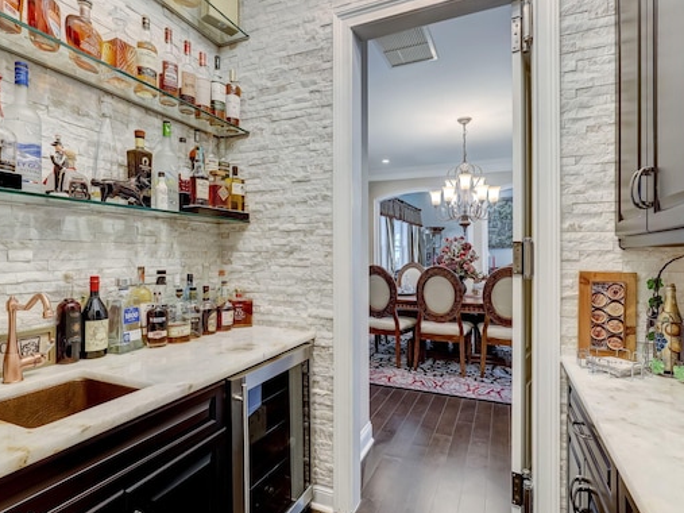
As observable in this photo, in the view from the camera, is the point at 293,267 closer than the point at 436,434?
Yes

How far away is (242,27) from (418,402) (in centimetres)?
293

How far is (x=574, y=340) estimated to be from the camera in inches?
55.4

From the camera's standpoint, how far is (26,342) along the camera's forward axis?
4.07 feet

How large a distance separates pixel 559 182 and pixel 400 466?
1.78 metres

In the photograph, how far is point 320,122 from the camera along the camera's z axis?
1858 millimetres

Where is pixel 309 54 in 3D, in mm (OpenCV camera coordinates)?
(-161, -1020, 1904)

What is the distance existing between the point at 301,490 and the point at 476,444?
49.6 inches

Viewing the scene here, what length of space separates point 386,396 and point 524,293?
6.73 feet

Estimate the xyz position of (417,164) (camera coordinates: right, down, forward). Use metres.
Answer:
(1.28, -1.54, 6.25)

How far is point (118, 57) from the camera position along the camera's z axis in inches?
59.3

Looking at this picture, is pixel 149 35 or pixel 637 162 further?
pixel 149 35

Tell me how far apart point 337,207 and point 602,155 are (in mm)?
1084

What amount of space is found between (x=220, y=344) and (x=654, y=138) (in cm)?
165

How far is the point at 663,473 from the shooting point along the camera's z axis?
0.65 m

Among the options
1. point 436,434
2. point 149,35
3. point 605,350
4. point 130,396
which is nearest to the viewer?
point 130,396

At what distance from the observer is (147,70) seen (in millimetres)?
1572

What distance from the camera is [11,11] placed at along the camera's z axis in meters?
1.17

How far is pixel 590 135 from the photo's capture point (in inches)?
54.7

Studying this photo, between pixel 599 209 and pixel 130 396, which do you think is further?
pixel 599 209

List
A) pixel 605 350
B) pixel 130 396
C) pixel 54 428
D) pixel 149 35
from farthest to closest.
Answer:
pixel 149 35 → pixel 605 350 → pixel 130 396 → pixel 54 428

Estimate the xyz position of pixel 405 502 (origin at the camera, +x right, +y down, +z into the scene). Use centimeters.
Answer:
(32, 124, 187)

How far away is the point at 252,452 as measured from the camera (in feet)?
4.85
